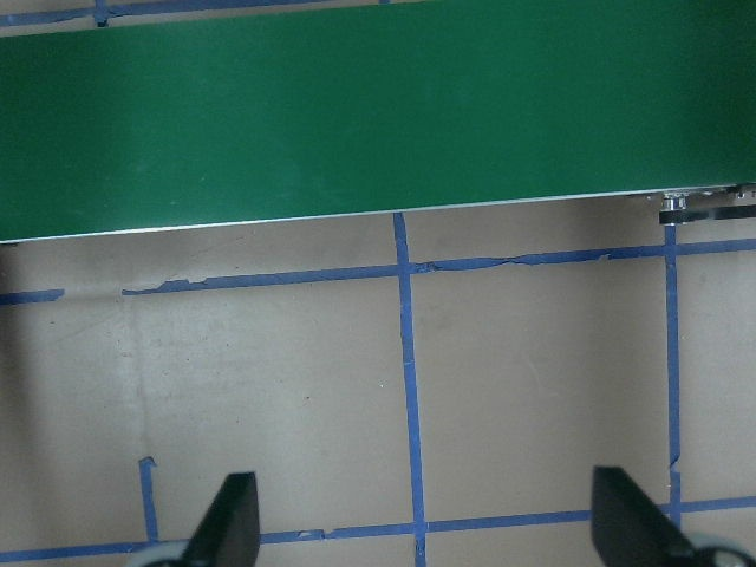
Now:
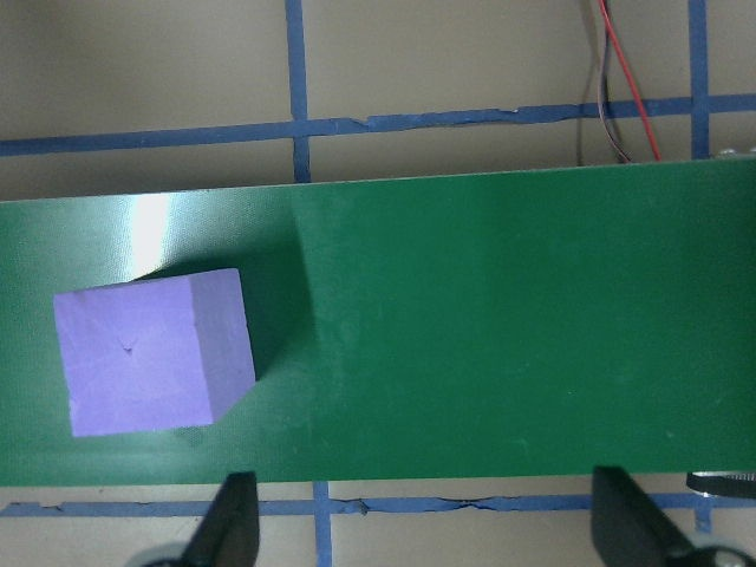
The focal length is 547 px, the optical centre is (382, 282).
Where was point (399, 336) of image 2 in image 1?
[475, 102]
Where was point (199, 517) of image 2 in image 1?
[312, 283]
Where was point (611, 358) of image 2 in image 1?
[612, 112]
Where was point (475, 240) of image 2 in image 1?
[523, 36]
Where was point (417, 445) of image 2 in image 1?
[489, 176]
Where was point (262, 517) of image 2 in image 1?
[360, 280]
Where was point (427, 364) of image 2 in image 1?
[493, 121]
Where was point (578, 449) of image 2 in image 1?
[593, 173]
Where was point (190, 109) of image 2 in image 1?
out of view
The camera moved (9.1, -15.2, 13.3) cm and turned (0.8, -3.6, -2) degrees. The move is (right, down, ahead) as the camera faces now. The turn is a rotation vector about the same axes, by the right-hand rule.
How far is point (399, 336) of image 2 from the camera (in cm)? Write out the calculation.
Match in image 1: (475, 102)
Lens distortion: small
Without the rotation = (475, 102) rotated by (-0.8, 3.6, 2) degrees = (516, 112)
Parallax in y = 112 - 336 = -224 px
Pixels from centre = 112 - 282 = -170 px
Depth = (focal length × move down - pixels from centre × move ahead) / parallax = (547 × (-15.2) - (-170) × 13.3) / (-224) = (-8314.4 - (-2261)) / (-224) = -6053.4 / (-224) = 27.0 cm
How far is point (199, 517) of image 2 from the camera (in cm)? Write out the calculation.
Match in image 1: (312, 283)
Lens distortion: small
Without the rotation = (312, 283) rotated by (-0.8, 3.6, 2) degrees = (347, 289)
Parallax in y = 289 - 517 = -228 px
Pixels from centre = 289 - 282 = 7 px
Depth = (focal length × move down - pixels from centre × move ahead) / parallax = (547 × (-15.2) - 7 × 13.3) / (-228) = (-8314.4 - 93.1) / (-228) = -8407.5 / (-228) = 36.9 cm
